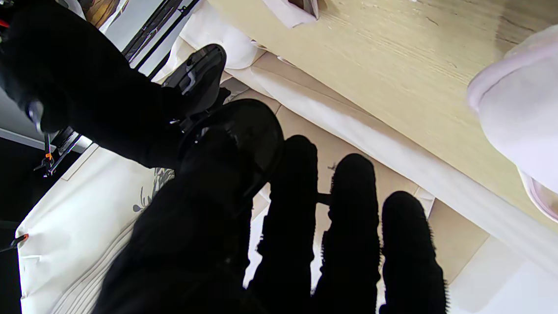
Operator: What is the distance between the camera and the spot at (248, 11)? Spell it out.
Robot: Sixty-nine centimetres.
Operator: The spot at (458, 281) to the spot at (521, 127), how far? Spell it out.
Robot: Thirty-five centimetres.
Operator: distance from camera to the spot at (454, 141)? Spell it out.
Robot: Forty-one centimetres.
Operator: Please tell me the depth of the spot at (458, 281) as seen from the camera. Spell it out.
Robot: Forty-one centimetres.
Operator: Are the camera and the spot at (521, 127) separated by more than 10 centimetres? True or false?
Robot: True.
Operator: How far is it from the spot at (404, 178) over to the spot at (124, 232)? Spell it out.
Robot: Sixty-nine centimetres.
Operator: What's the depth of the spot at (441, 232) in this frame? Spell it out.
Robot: Forty-four centimetres.
